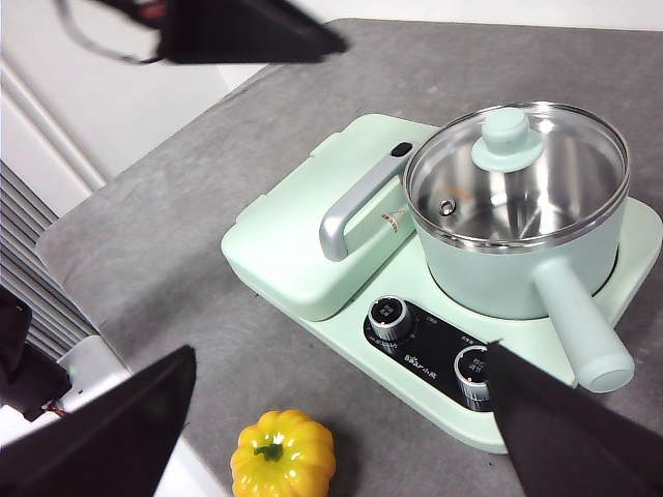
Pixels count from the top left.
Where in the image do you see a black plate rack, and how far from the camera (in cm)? I can't answer that: there isn't a black plate rack in the photo.
Locate the pumpkin and estimate the distance from the camera (cm). [283, 454], 35.9 centimetres
The lid at [514, 171], left of the hand or right of it? Tell me briefly. It's right for the lid at [514, 171].
